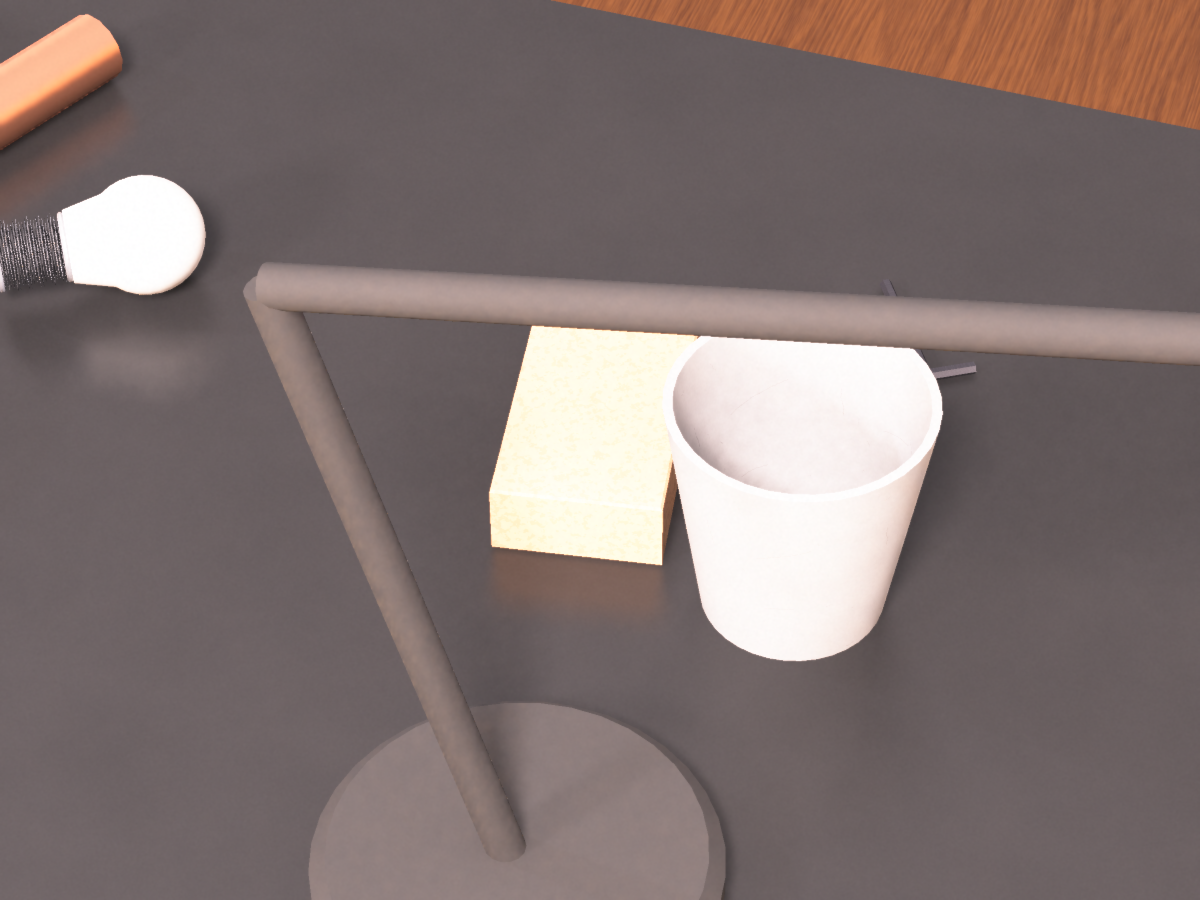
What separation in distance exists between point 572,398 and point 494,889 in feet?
0.648

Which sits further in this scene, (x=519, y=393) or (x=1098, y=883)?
(x=519, y=393)

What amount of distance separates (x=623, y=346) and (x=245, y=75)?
0.236 meters

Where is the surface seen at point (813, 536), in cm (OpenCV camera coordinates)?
(6.4, 2.6, 92.7)

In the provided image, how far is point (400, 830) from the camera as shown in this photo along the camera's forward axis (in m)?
0.912

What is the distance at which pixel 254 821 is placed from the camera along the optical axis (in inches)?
36.90

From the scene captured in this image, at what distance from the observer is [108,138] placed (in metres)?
1.171

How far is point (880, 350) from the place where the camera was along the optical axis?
96.7 cm

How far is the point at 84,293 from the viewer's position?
1108mm

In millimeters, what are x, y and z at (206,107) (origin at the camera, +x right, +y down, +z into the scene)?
(-150, -131, 1184)

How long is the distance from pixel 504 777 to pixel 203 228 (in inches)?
10.61

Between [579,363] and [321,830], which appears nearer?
[321,830]

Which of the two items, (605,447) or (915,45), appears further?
(915,45)

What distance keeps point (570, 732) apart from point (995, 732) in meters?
0.133

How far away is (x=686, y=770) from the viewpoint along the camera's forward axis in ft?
3.055

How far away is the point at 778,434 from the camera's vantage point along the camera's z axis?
99.8cm

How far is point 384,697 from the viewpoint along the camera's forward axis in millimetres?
972

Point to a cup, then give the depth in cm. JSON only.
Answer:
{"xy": [801, 444], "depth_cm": 100.0}
